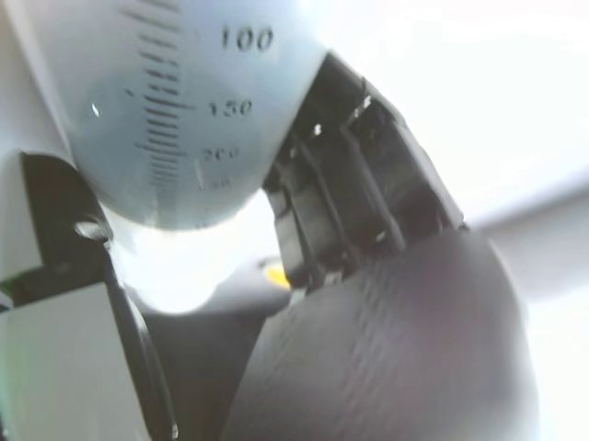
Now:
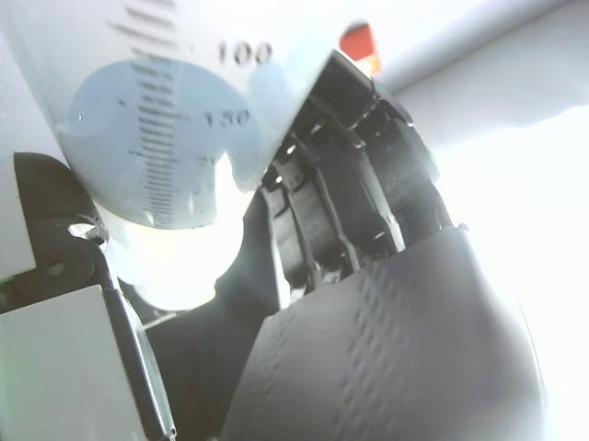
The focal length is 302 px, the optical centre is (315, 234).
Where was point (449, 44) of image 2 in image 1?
[509, 212]
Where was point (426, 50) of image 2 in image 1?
[487, 217]
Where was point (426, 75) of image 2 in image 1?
[488, 232]
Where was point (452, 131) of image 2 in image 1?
[523, 288]
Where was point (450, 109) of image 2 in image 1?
[518, 266]
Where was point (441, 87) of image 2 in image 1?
[505, 244]
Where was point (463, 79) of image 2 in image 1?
[527, 239]
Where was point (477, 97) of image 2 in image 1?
[545, 258]
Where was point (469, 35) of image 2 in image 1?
[529, 205]
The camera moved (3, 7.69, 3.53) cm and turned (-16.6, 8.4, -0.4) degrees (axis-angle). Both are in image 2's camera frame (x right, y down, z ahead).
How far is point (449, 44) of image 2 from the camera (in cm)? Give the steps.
In image 1: (509, 212)
Lens distortion: small
With the camera's turn undone = (509, 212) rotated by (16.6, -8.4, 0.4) degrees = (461, 126)
Disparity in y = 126 − 44 = 82 px
Pixels from centre = 126 − 234 = -108 px
Depth = (focal length × move down − pixels from centre × move ahead) / disparity = (302 × 7.69 − (-108) × 3.53) / 82 = (2322.38 − (-381.24)) / 82 = 2703.62 / 82 = 33.0 cm
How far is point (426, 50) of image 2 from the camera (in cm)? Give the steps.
In image 1: (487, 217)
Lens distortion: small
With the camera's turn undone = (487, 217) rotated by (16.6, -8.4, 0.4) degrees = (441, 131)
Disparity in y = 131 − 50 = 81 px
Pixels from centre = 131 − 234 = -103 px
Depth = (focal length × move down − pixels from centre × move ahead) / disparity = (302 × 7.69 − (-103) × 3.53) / 81 = (2322.38 − (-363.59)) / 81 = 2685.97 / 81 = 33.2 cm
